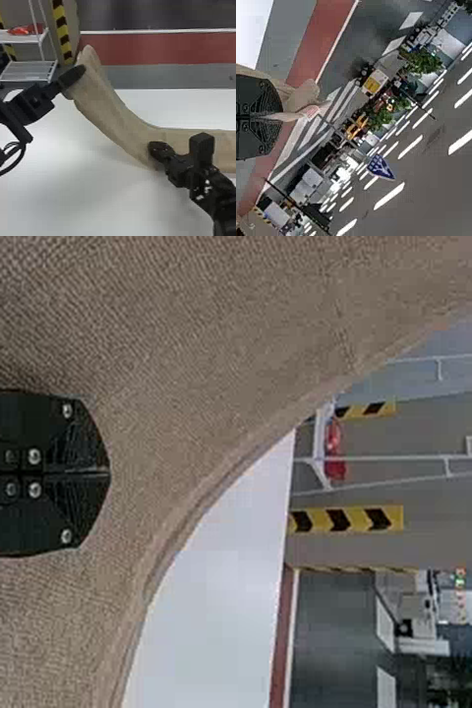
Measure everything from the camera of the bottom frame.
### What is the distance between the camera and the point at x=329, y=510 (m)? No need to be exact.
About 2.12 metres.

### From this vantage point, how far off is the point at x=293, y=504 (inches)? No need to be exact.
About 87 inches.

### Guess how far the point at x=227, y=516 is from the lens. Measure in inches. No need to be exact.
About 14 inches.

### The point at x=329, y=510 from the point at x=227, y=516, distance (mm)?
About 1827 millimetres.

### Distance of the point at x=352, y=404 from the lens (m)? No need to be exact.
About 2.40 metres.

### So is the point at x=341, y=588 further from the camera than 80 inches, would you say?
Yes.

